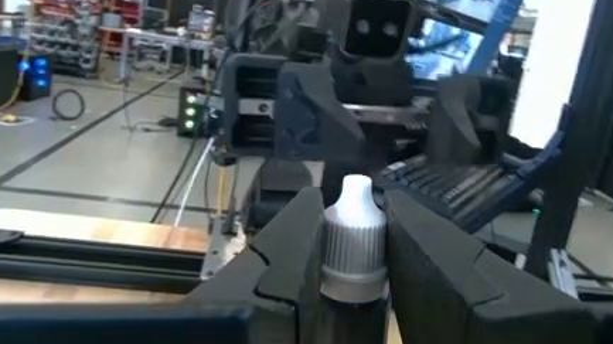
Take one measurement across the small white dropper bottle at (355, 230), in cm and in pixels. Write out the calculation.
Real span ~ 2.6 cm
Opposite edges: (352, 303), (359, 175)
Apparent span = sqrt((359 - 352)**2 + (303 - 175)**2) = 128 px
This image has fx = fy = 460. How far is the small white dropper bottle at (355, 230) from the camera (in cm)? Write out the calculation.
Distance = focal length * real span / apparent span = 460 * 2.6 / 128 = 9.3 cm
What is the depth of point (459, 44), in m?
1.09
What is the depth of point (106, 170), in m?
3.12
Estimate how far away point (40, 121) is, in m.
3.89
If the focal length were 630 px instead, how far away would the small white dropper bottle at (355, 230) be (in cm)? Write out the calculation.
Distance = focal length * real span / apparent span = 630 * 2.6 / 128 = 12.8 cm
